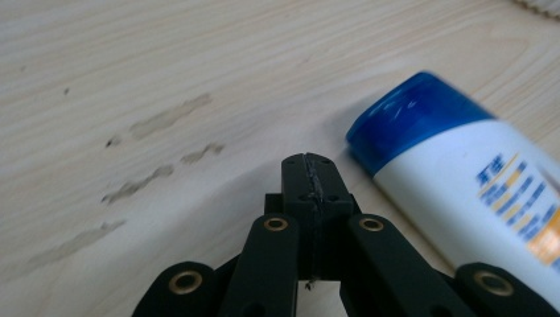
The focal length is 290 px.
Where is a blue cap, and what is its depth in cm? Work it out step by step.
Pixel: (424, 108)
Endpoints: (350, 145), (460, 93)
Span in pixels = sqrt((460 - 350)^2 + (145 - 93)^2) = 122 px
Physical span ≈ 5.1 cm
Distance from the camera = focal length * physical span / span in pixels = 290 * 5.1 / 122 = 12.1 cm
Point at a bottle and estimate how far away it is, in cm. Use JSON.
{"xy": [461, 172], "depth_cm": 10.7}
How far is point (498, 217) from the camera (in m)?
0.102
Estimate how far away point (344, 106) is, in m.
0.143
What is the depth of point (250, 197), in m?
0.122
